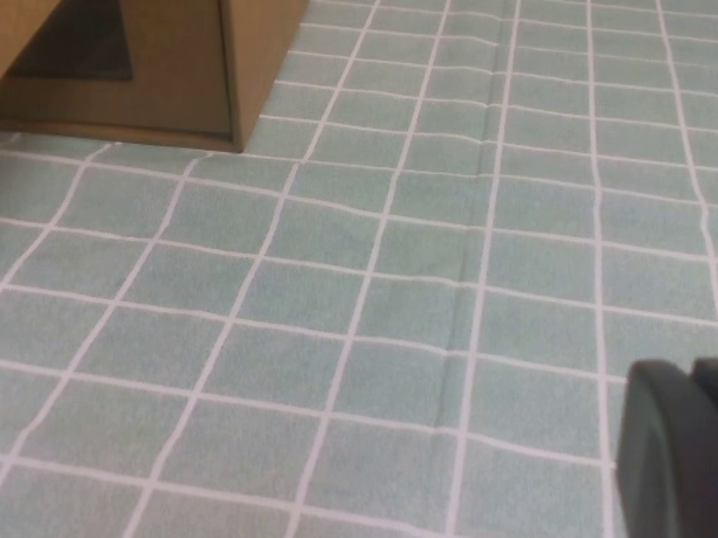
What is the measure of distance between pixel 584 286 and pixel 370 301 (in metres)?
0.088

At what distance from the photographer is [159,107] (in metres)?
0.420

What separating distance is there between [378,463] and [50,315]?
145 mm

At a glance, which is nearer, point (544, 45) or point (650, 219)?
point (650, 219)

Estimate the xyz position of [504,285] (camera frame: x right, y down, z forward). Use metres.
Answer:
(0.060, 0.007, 0.338)

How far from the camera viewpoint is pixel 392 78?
477 mm

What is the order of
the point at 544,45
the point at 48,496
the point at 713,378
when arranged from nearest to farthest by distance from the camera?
the point at 713,378 < the point at 48,496 < the point at 544,45

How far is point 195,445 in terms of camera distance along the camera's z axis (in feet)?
0.909

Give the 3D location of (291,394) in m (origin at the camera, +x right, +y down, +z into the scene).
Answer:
(-0.024, 0.045, 0.294)

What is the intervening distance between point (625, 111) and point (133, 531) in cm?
33.2

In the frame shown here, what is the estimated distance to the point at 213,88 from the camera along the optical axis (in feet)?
1.341

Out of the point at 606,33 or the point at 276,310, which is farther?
the point at 606,33

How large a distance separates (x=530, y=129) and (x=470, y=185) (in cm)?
6.4

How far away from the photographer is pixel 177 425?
284 millimetres

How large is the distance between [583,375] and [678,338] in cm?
4.5

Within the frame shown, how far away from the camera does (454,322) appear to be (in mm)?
322

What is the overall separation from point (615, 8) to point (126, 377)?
1.366ft

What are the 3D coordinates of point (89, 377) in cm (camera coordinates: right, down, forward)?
(-9.7, 3.9, 30.1)

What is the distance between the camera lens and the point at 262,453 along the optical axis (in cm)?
27.4

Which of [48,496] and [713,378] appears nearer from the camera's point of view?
[713,378]

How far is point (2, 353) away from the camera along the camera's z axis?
1.016 feet

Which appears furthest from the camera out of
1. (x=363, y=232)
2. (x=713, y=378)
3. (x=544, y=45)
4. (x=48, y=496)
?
(x=544, y=45)

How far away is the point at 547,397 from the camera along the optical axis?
0.959 ft
